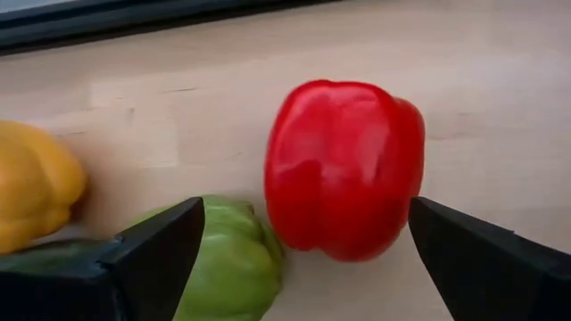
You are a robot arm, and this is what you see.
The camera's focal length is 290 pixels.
the surface at <388, 33> or the surface at <338, 220> nearer to camera
surface at <338, 220>

the green pepper @ <227, 262> or the surface at <456, 74> nearer to camera
green pepper @ <227, 262>

the surface at <79, 15> or the surface at <532, 136> nearer to camera
surface at <532, 136>

In this picture, how far from the camera is the surface at <136, 82> (millimetres)? Number only.
215

So how far away from us is the surface at <244, 154> in this picture (millimetres)? Number only.
201

